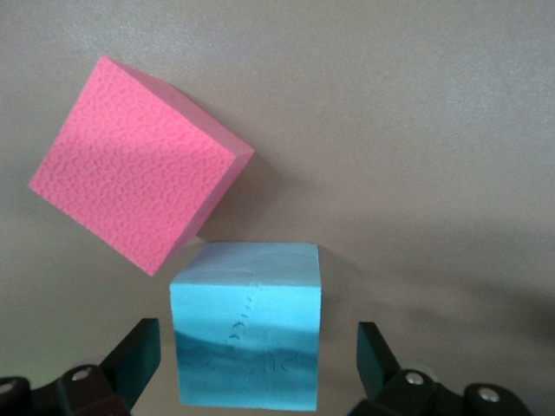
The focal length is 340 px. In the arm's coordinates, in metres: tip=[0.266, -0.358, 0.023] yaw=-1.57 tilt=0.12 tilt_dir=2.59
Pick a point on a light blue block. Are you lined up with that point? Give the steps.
Light blue block: pixel (246, 322)
Spot straight below the gripper: (259, 338)
Error right in the picture ≈ 0.000 m
Error up in the picture ≈ 0.024 m
Picture right, in the arm's axes = (cos(yaw), sin(yaw)) = (cos(-1.57), sin(-1.57)) = (0.001, -1.000)
Picture up, in the arm's axes = (-sin(yaw), cos(yaw)) = (1.000, 0.001)
Move = error right × picture right + error up × picture up = 0.000 × (0.001, -1.000) + 0.024 × (1.000, 0.001) = (0.024, 0.000) m
Goal = tip + move = (0.266, -0.358) + (0.024, 0.000) = (0.290, -0.358) m
Length of the move = √(0.024² + 0.000²) = 0.024 m
Lined up (within 0.02 m)? 0.024 ≥ 0.02, so no
